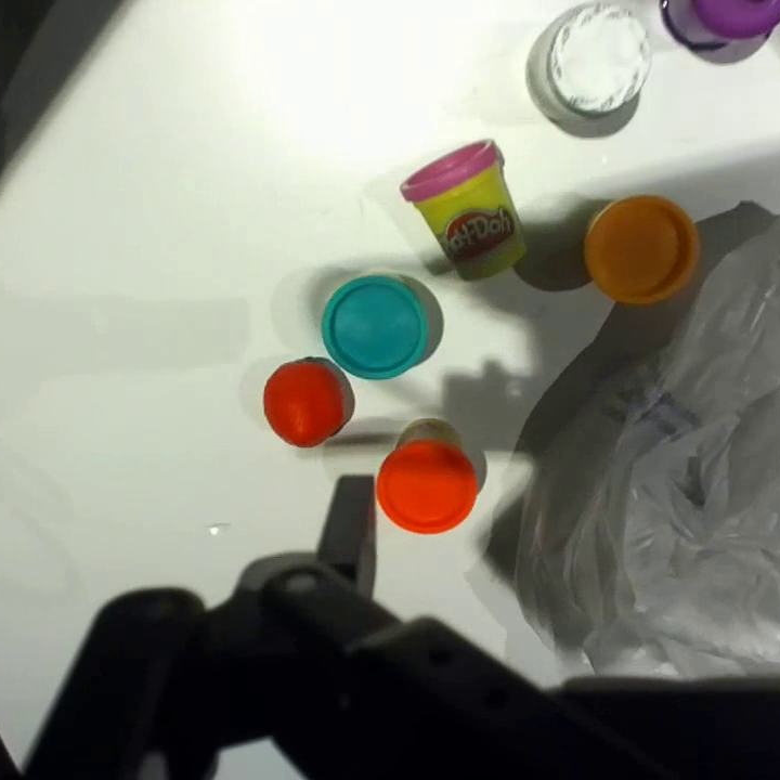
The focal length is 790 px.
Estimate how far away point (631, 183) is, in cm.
40.8
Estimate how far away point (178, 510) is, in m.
0.476
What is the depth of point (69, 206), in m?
0.421
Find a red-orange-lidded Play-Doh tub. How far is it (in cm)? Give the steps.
Pixel: (427, 488)
Opposite edges: (389, 453), (473, 507)
Span in the image = sqrt((473 - 389)**2 + (507 - 453)**2) = 100 px
True span ~ 4.7 cm
Depth = focal length * true span / span in the image = 790 * 4.7 / 100 = 37.1 cm
